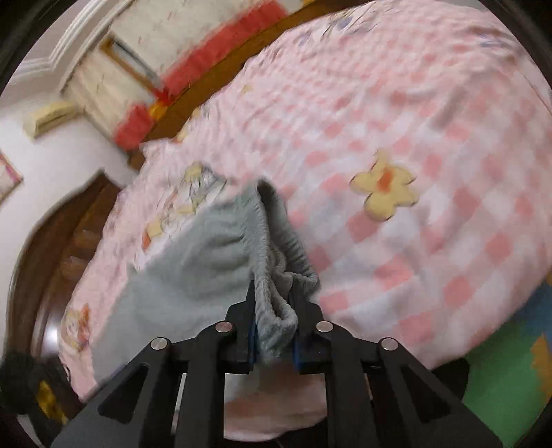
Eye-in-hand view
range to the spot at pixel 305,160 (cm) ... 16.6
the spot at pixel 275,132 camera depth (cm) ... 23.3
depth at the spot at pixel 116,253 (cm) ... 55.0
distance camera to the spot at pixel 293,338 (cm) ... 7.6
